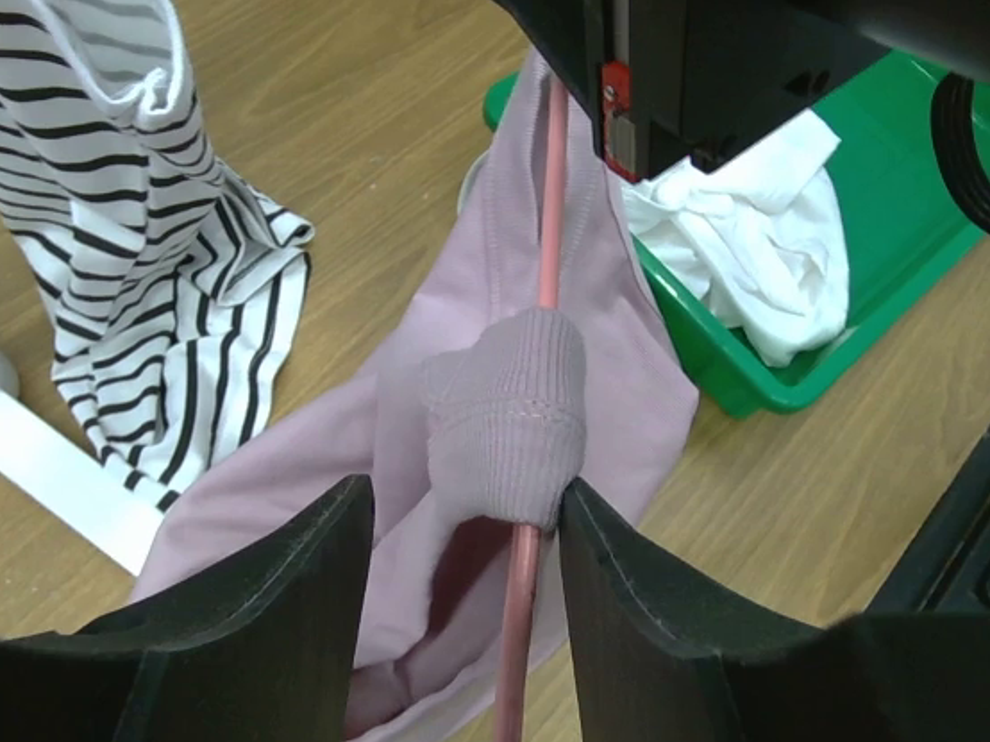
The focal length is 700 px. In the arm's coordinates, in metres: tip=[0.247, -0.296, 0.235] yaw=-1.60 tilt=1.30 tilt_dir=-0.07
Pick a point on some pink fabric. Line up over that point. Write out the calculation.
Pink fabric: at (467, 413)
Going straight down, the gripper lands at: (460, 505)
Offset right in the picture ≈ 0.000 m
Offset up in the picture ≈ 0.022 m
Picture right, in the arm's axes = (cos(yaw), sin(yaw)) = (cos(-1.60), sin(-1.60)) = (-0.029, -1.000)
Picture up, in the arm's axes = (-sin(yaw), cos(yaw)) = (1.000, -0.029)
Move = offset right × picture right + offset up × picture up = 0.000 × (-0.029, -1.000) + 0.022 × (1.000, -0.029) = (0.022, -0.001) m
Goal = tip + move = (0.247, -0.296) + (0.022, -0.001) = (0.269, -0.297) m
Distance to move = √(0.022² + (-0.001)²) = 0.022 m
Lined up before the move (within 0.02 m)? 0.022 ≥ 0.02, so no
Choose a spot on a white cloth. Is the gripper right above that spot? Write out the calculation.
White cloth: at (749, 235)
Going straight down, the gripper lands at: (460, 505)
Offset right in the picture ≈ 0.186 m
Offset up in the picture ≈ 0.221 m
Picture right, in the arm's axes = (cos(yaw), sin(yaw)) = (cos(-1.60), sin(-1.60)) = (-0.029, -1.000)
Picture up, in the arm's axes = (-sin(yaw), cos(yaw)) = (1.000, -0.029)
Move = offset right × picture right + offset up × picture up = 0.186 × (-0.029, -1.000) + 0.221 × (1.000, -0.029) = (0.216, -0.192) m
Goal = tip + move = (0.247, -0.296) + (0.216, -0.192) = (0.463, -0.488) m
Distance to move = √(0.216² + (-0.192)²) = 0.289 m
Lined up (within 0.02 m)? 0.289 ≥ 0.02, so no
